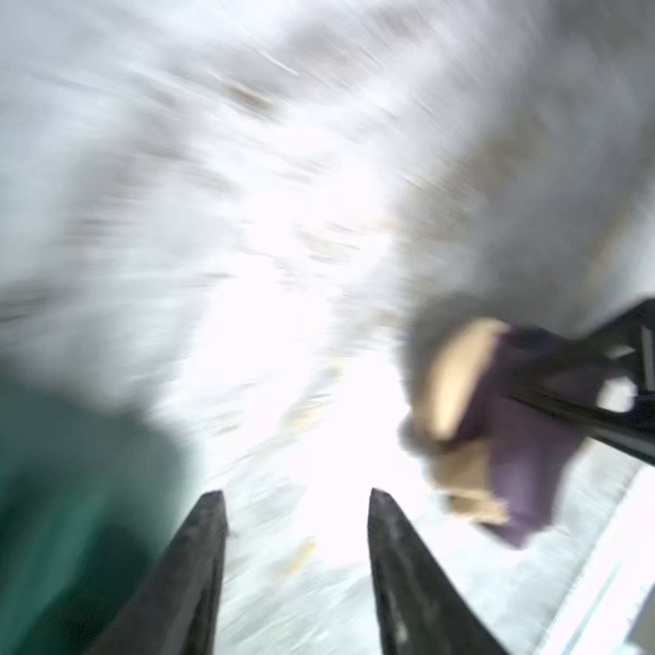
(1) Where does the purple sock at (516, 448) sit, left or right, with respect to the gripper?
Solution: right
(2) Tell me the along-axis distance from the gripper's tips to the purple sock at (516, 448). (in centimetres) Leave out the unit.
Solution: 7.8
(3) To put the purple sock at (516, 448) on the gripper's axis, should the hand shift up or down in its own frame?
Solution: down
